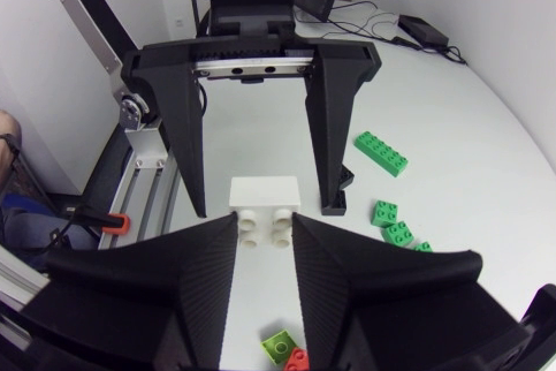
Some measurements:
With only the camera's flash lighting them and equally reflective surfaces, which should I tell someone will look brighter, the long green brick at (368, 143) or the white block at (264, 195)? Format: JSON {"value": "the white block"}
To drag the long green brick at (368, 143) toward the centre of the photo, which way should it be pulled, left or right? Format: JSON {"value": "left"}
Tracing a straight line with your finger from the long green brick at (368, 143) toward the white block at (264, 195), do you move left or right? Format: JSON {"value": "left"}
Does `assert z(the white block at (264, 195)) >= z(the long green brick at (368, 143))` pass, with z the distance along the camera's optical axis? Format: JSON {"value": "no"}
